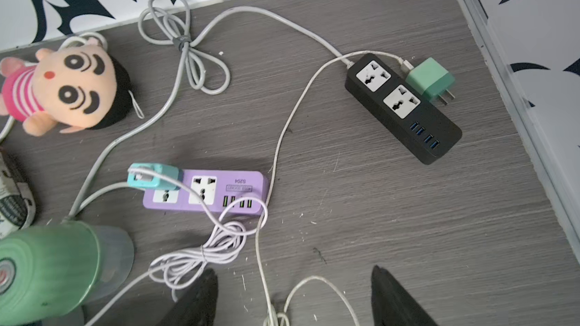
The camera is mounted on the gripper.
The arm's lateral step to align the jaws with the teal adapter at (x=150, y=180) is seventeen centimetres left.
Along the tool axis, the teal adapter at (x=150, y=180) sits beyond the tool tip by fifteen centimetres.
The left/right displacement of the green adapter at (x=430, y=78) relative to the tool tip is eighteen centimetres right.
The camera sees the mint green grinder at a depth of twenty centimetres.
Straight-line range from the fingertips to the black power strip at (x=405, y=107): twenty-six centimetres.
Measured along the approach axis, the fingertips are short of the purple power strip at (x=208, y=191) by eighteen centimetres.
